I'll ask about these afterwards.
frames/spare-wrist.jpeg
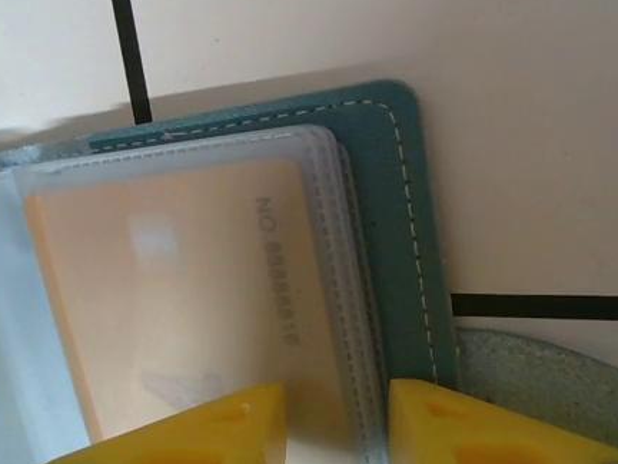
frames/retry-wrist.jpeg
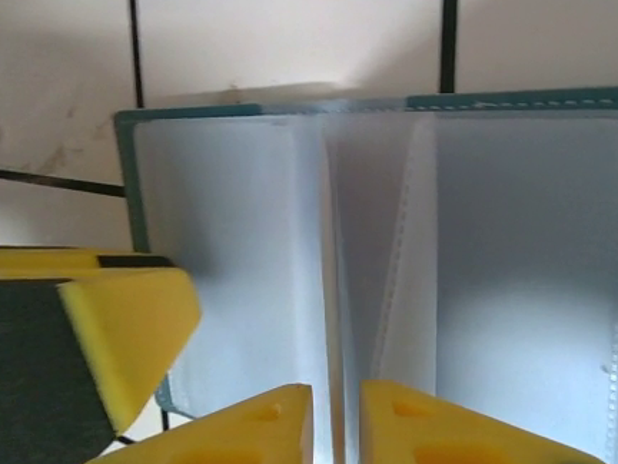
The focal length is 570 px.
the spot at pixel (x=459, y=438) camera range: 7 cm
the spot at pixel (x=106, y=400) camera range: 12 cm
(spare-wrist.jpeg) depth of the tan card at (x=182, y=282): 10 cm
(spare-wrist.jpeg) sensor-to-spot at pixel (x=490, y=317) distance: 9 cm
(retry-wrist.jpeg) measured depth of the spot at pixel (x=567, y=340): 11 cm
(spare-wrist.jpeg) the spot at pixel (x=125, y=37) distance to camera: 10 cm
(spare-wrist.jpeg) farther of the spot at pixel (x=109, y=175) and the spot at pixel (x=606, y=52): The spot at pixel (x=109, y=175)
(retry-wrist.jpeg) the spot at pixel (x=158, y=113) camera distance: 17 cm
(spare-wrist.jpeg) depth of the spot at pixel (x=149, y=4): 10 cm
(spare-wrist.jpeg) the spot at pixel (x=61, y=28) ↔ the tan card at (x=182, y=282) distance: 5 cm
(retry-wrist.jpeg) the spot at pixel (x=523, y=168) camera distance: 11 cm
